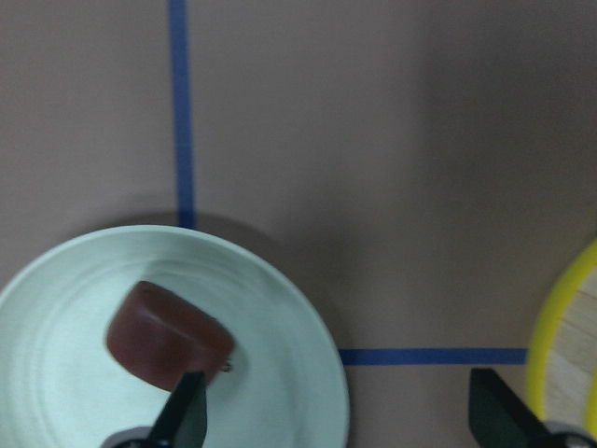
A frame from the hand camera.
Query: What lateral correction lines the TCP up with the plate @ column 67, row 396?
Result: Roughly 0.148 meters left for the plate @ column 67, row 396.
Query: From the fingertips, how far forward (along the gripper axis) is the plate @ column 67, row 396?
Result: About 0.085 meters along the axis.
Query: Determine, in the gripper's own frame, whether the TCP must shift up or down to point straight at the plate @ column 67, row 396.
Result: It's down in the gripper's frame.
